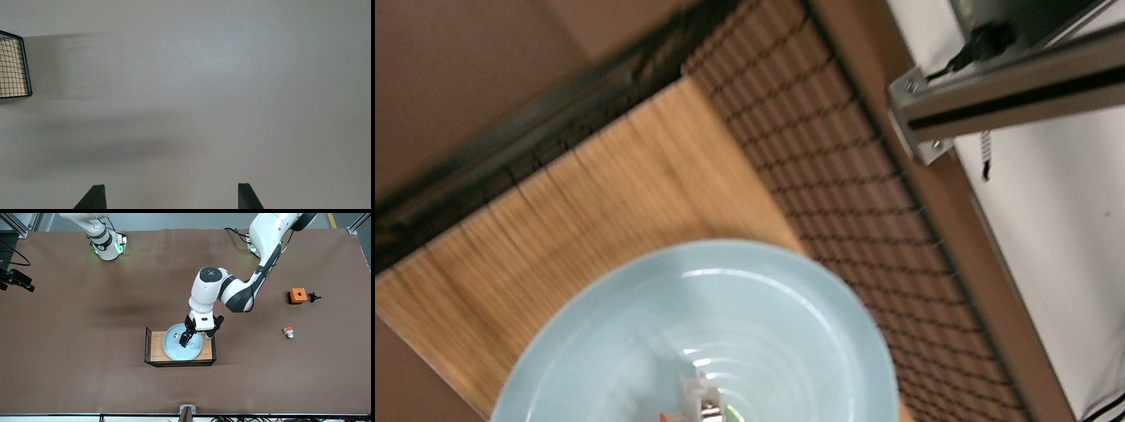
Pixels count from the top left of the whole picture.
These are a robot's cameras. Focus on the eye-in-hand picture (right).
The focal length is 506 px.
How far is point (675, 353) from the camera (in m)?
0.22
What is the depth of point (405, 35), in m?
0.30
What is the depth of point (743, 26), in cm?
16.3
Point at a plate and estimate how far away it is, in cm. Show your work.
Pixel: (781, 318)
Edges: (494, 409), (895, 409)
Apparent span = 895 - 494 = 401 px
Physical span: about 17.8 cm
Depth = focal length * physical span / apparent span = 506 * 17.8 / 401 = 22.5 cm
